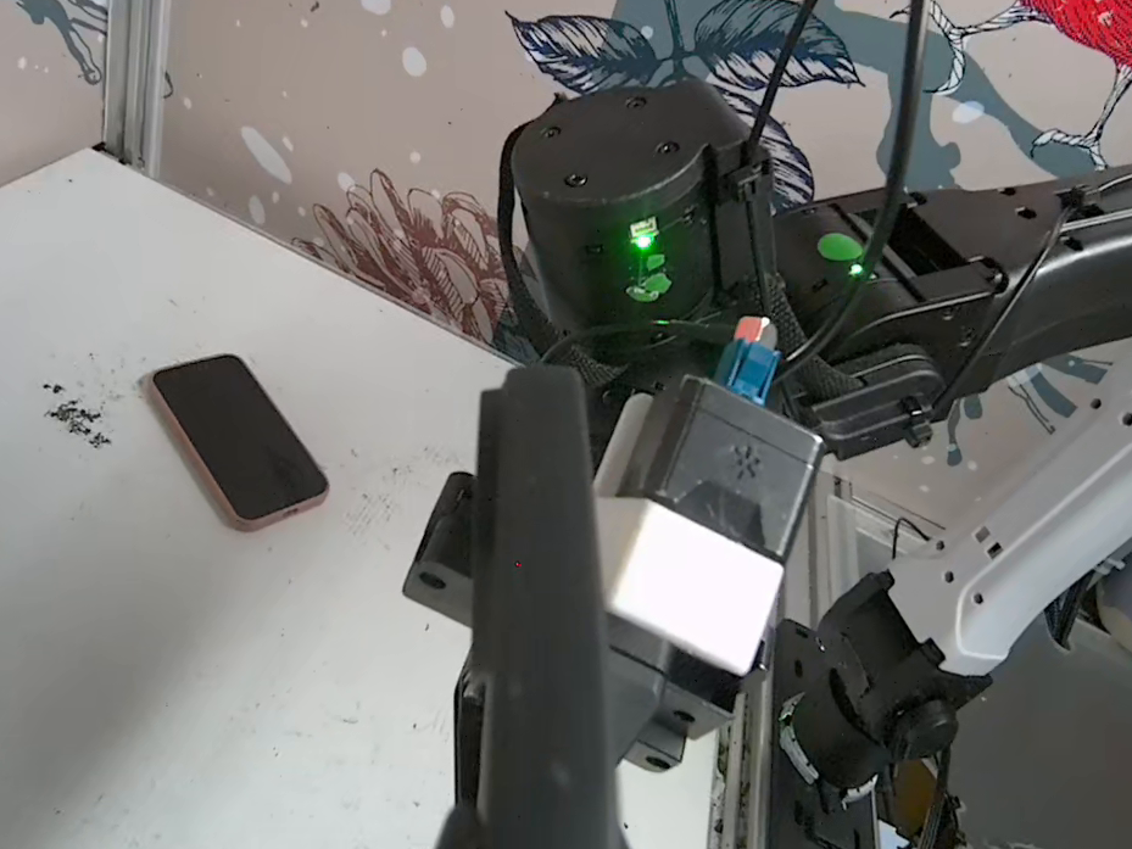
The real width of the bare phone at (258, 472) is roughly 0.072 metres.
